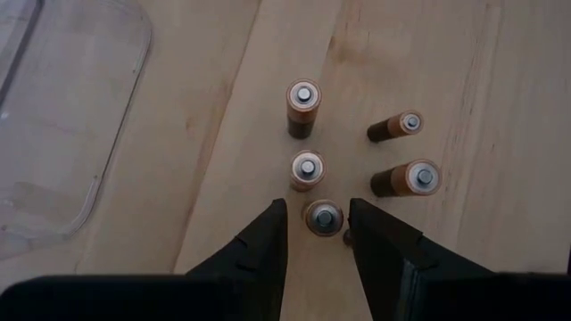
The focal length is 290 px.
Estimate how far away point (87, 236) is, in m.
0.155
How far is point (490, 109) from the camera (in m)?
0.161
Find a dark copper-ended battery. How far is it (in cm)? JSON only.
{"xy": [304, 92], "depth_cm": 11.2}
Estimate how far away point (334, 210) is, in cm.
10.9
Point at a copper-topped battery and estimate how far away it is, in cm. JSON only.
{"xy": [403, 125], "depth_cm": 11.7}
